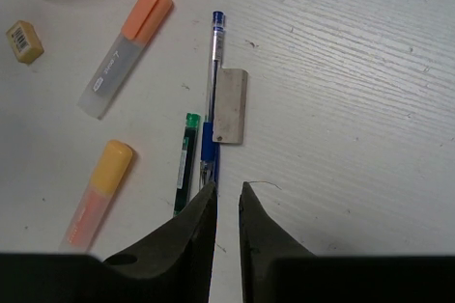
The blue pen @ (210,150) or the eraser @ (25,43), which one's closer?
The blue pen sits closer.

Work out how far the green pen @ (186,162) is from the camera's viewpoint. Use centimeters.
It's about 29.4 centimeters away.

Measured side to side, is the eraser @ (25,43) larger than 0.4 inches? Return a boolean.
true

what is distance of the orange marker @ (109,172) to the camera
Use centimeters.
The camera is 30.6 centimeters from the orange marker @ (109,172).

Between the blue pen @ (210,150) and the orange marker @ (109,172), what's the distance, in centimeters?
8.7 centimeters

